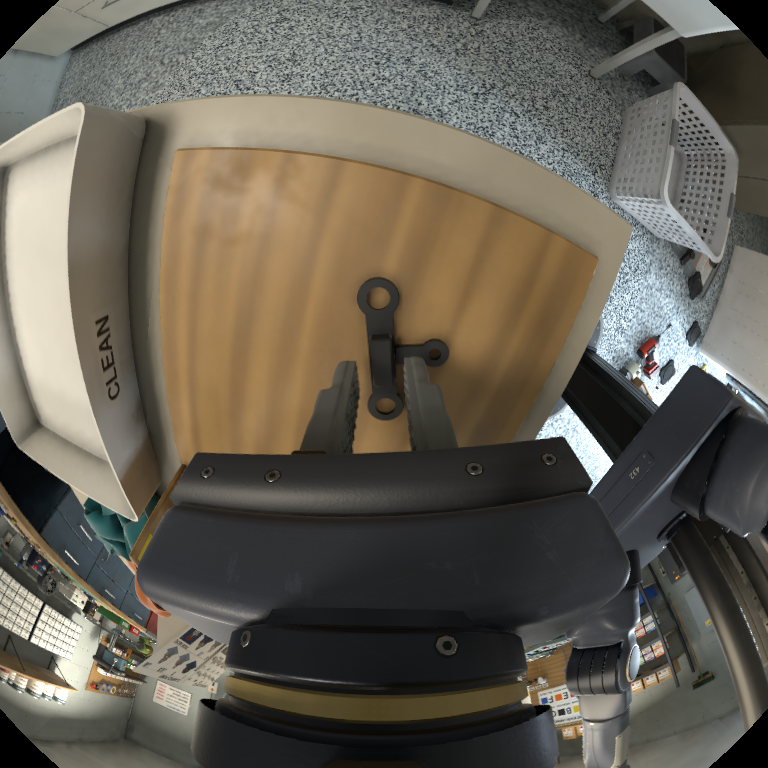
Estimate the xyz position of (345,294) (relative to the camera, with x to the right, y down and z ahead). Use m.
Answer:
(-0.022, -0.051, 0.167)

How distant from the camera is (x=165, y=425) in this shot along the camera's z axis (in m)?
0.227

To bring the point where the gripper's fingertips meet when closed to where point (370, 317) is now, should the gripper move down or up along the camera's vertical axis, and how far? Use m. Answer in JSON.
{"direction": "up", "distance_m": 0.033}

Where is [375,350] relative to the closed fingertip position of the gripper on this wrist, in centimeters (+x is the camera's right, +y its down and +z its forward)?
(-0.3, -1.4, 0.5)

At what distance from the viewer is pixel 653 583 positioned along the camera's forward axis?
1.944 metres

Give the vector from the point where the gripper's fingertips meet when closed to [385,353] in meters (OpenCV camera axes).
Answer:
(0.002, -0.012, 0.006)

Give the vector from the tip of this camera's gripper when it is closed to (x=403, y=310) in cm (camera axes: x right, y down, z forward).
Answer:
(1.3, -3.8, 0.8)

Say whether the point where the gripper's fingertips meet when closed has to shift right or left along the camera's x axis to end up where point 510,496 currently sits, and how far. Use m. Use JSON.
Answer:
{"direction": "right", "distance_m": 0.030}

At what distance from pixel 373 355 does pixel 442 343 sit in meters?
0.042

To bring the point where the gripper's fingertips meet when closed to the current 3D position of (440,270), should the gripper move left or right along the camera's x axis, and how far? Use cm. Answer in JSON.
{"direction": "right", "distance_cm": 3.3}

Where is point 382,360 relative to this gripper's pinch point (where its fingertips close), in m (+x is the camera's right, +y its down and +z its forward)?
(0.001, -0.009, 0.008)

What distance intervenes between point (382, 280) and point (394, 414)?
0.292 ft

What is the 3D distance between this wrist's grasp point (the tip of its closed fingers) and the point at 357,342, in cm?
3.1

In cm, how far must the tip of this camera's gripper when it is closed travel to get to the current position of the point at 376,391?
3.2

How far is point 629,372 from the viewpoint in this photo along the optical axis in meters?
1.110

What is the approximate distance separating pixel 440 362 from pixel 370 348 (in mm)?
45

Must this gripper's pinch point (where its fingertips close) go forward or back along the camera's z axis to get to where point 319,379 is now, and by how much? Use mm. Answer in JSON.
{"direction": "forward", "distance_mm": 30}

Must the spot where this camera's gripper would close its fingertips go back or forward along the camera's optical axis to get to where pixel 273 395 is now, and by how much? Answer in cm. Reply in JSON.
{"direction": "forward", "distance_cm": 3.6}

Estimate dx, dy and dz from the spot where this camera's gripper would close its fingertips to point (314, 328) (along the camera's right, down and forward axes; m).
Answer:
(-0.040, -0.029, 0.013)

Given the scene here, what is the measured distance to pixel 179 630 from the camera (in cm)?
51.9
